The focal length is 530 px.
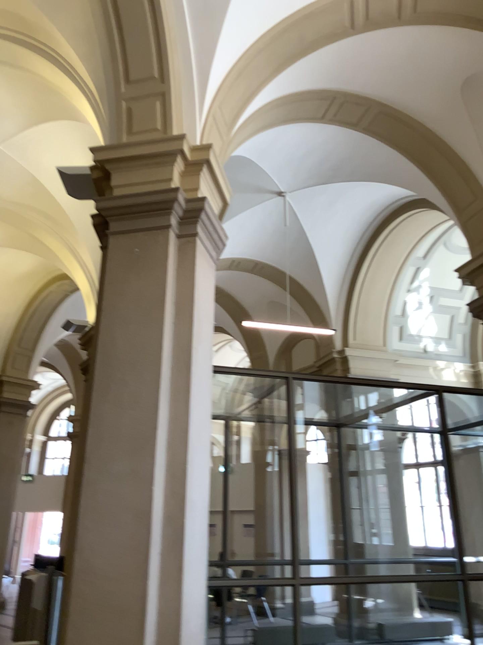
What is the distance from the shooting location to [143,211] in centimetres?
448

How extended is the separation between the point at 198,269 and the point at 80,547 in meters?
2.31

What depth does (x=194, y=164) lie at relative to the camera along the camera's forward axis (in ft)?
15.4

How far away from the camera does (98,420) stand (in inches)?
155

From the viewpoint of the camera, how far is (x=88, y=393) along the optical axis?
4070 mm

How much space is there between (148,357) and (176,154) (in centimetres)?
183

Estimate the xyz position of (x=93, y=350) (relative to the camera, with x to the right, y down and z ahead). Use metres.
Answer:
(-1.18, 0.23, 4.21)

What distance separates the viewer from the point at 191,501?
380 centimetres

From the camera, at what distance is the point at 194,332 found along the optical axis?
169 inches

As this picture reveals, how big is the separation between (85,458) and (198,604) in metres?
1.28

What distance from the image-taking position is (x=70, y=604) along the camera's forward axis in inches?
140

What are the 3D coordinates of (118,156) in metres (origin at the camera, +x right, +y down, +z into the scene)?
(-1.08, -1.43, 4.64)

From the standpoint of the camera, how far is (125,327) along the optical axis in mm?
4141

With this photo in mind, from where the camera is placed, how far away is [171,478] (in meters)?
3.81

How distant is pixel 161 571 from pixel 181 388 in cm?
127

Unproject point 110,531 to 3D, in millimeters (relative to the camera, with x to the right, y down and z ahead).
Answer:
(-896, 1431, 3625)
